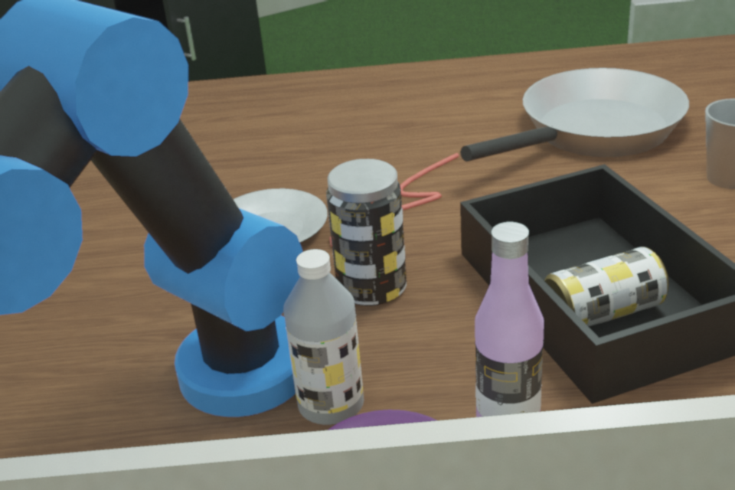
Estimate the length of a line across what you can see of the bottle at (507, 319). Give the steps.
Real size ≈ 5.9 cm
Opposite edges: (475, 320), (543, 319)
Size in pixels = √((543 − 475)² + (320 − 319)²) = 68 px
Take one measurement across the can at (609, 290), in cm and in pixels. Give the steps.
Real size ≈ 6.4 cm
Opposite edges: (600, 260), (617, 317)
Size in pixels = √((617 − 600)² + (317 − 260)²) = 59 px
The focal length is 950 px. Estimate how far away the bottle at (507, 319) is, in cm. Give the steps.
Depth = focal length × real size / size in pixels = 950 × 5.9 / 68 = 82.4 cm
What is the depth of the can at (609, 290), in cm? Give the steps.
Depth = focal length × real size / size in pixels = 950 × 6.4 / 59 = 103.1 cm
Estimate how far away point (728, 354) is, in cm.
97.9
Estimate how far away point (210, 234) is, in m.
0.856
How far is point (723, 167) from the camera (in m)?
1.245
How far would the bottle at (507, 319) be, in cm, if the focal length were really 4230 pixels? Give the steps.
Depth = focal length × real size / size in pixels = 4230 × 5.9 / 68 = 367.0 cm
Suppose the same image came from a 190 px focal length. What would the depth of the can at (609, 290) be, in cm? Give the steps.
Depth = focal length × real size / size in pixels = 190 × 6.4 / 59 = 20.6 cm
